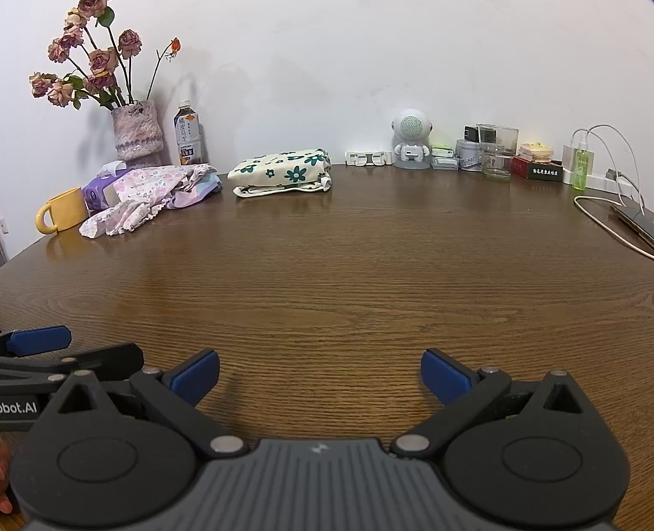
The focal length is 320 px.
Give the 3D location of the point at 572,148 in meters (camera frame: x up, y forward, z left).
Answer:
(0.272, 0.523, -0.561)

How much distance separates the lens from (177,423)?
2.31 inches

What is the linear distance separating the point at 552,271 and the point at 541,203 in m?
0.245

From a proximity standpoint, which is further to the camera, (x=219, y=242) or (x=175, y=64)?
(x=175, y=64)

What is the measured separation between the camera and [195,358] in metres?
0.116

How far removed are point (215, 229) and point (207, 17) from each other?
25.31 inches

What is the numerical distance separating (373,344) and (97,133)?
3.568 feet

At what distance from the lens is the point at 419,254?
11.69 inches

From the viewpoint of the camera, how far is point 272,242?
1.131 feet

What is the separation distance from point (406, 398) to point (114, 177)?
746 millimetres

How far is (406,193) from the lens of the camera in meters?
0.481

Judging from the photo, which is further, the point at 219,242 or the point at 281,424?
the point at 219,242

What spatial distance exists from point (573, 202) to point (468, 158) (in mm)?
256

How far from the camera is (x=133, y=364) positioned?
11.0cm

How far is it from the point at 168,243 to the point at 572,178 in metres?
0.794

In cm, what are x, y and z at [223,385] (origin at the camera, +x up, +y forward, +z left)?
(-7.0, 16.9, 6.1)

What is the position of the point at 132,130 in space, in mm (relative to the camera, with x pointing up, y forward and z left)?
(347, 637, 490)

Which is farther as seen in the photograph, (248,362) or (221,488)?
(248,362)

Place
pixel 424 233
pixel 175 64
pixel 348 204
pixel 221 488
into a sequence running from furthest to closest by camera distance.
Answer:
pixel 175 64 > pixel 348 204 > pixel 424 233 > pixel 221 488

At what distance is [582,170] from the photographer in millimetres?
498

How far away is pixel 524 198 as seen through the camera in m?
0.445

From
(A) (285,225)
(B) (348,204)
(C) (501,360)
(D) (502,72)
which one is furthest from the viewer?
(D) (502,72)

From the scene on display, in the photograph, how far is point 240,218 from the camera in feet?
1.412
